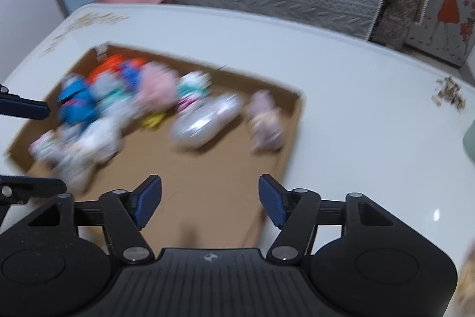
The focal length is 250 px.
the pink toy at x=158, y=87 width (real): 1.6 inches.
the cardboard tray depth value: 8.7 inches.
